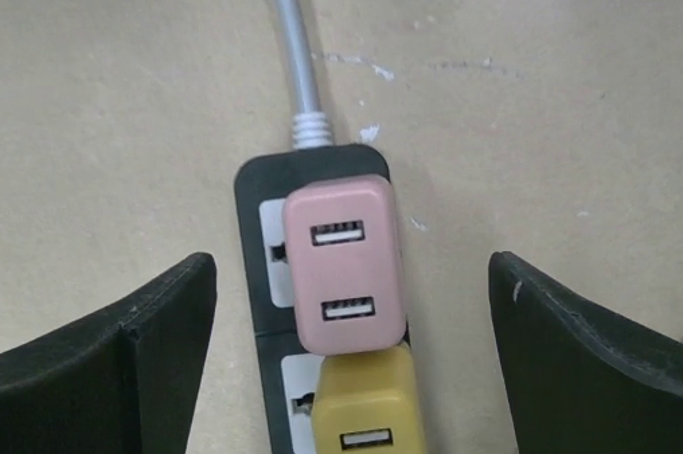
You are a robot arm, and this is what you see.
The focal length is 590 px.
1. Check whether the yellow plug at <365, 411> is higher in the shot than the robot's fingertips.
No.
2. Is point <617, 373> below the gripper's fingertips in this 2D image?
Yes.
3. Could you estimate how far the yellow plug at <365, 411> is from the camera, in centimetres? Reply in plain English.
About 13.9 cm from the camera.
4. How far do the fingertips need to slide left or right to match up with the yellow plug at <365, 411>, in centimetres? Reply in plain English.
Approximately 0.3 cm right.
